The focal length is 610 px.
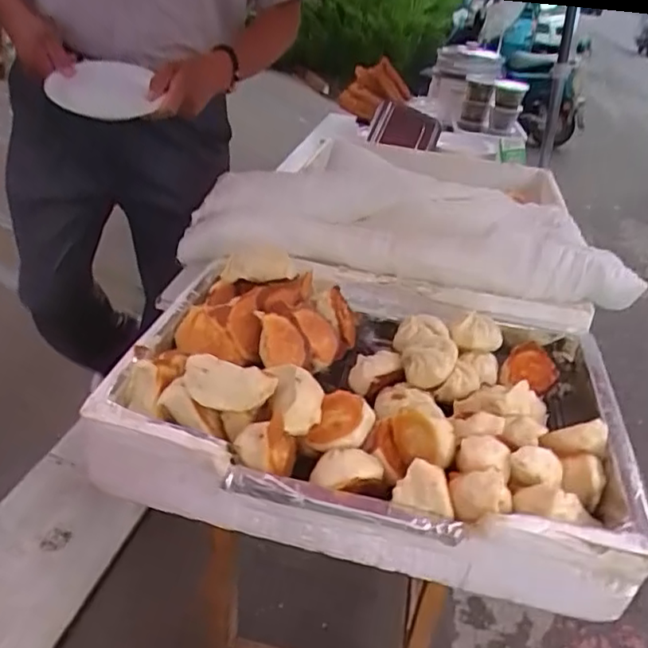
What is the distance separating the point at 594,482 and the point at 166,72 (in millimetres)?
846

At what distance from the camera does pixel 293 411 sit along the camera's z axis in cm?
65.3

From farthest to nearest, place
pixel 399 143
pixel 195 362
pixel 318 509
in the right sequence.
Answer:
pixel 399 143, pixel 195 362, pixel 318 509

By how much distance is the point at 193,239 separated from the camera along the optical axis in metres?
1.006

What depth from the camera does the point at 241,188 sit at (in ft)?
3.469

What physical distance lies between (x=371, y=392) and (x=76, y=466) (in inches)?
42.37

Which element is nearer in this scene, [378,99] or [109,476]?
[109,476]

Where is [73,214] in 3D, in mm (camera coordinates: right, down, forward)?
(-475, -208, 1157)

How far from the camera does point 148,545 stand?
1403mm

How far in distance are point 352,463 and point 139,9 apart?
80.2 cm

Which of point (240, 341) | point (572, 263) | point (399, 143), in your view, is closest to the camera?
point (240, 341)

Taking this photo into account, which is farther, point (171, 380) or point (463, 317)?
point (463, 317)

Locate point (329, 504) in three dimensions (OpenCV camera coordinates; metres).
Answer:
(0.006, 0.182, 0.617)

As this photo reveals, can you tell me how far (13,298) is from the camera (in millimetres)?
1976

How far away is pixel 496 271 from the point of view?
0.996 metres

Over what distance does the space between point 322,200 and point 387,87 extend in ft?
3.850

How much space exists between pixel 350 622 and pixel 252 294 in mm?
835

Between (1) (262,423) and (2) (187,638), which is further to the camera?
(2) (187,638)

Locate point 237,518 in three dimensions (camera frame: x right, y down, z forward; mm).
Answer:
(-93, 210, 658)

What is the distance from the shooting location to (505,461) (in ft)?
2.124

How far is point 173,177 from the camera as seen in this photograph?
1.082 metres

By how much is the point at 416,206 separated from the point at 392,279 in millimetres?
225

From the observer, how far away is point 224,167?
121.5cm
